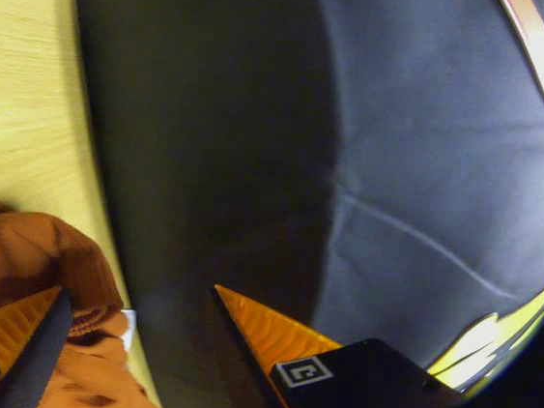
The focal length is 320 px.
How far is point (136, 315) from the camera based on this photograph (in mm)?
322

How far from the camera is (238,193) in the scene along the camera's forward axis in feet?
0.634

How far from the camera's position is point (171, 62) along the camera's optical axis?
17.4cm

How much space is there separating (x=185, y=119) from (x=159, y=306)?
0.219m

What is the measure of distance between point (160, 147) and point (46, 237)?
10.8cm

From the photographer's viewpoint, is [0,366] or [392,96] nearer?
[0,366]

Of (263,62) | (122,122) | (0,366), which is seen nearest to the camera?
(0,366)

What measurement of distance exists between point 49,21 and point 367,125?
23.7 cm

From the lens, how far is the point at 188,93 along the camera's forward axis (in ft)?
0.588

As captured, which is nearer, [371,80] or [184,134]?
[371,80]

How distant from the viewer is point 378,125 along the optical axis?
14.6 centimetres

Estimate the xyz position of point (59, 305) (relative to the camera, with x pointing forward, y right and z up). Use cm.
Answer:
(11.2, -9.2, -5.9)

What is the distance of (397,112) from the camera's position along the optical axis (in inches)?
5.67

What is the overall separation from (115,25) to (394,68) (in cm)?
19.8

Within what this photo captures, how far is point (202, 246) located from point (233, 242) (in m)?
0.031

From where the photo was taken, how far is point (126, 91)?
19.6 centimetres

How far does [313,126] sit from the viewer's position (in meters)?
0.154

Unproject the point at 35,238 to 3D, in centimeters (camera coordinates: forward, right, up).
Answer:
(12.9, -12.2, -2.6)

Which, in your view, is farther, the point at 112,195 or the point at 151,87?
the point at 112,195

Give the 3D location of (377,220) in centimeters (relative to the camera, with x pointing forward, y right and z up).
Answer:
(16.6, 6.0, -1.2)

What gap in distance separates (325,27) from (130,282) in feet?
1.021

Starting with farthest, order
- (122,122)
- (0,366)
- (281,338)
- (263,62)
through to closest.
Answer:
1. (122,122)
2. (263,62)
3. (281,338)
4. (0,366)

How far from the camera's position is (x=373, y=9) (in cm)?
12.1
